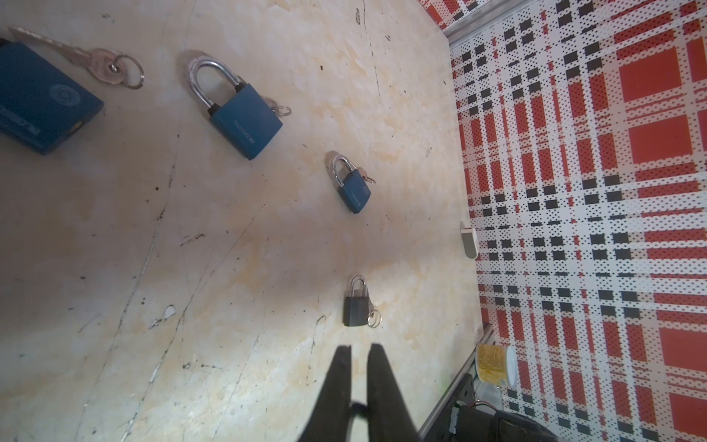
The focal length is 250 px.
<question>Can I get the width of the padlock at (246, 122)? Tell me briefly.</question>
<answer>Approximately 0.041 metres.</answer>
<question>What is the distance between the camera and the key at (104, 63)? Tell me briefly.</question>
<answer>Approximately 0.147 metres.</answer>
